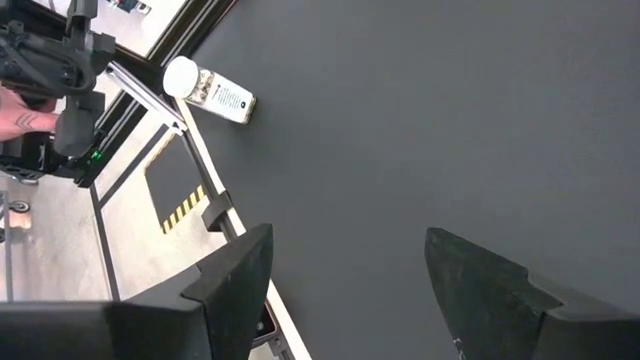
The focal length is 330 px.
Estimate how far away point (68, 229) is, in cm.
237.5
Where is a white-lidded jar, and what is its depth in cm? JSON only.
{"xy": [192, 83], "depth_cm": 35.5}
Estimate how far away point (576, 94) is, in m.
0.26
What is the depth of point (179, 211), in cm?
174.2
